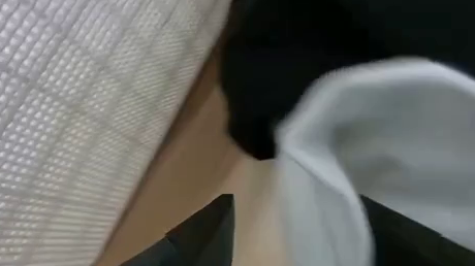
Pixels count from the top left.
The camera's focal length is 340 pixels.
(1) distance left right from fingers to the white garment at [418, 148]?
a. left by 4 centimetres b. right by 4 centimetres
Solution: b. right by 4 centimetres
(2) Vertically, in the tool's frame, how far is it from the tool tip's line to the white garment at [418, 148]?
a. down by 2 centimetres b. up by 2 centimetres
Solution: b. up by 2 centimetres
